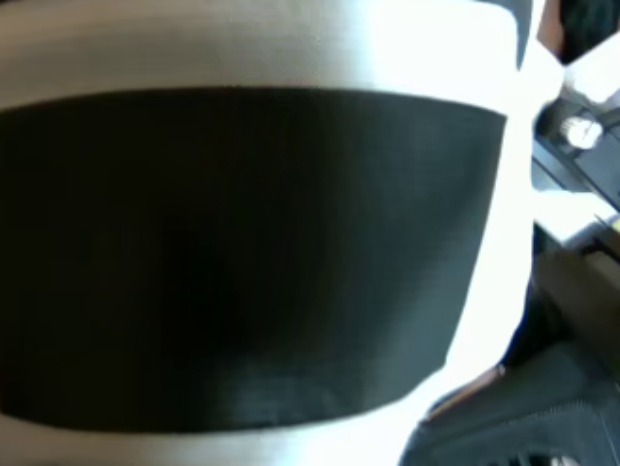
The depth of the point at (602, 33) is 50 cm.
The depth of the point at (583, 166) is 13 cm.
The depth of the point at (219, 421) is 5 cm.
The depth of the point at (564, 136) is 13 cm.
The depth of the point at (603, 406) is 13 cm.
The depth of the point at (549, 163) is 13 cm.
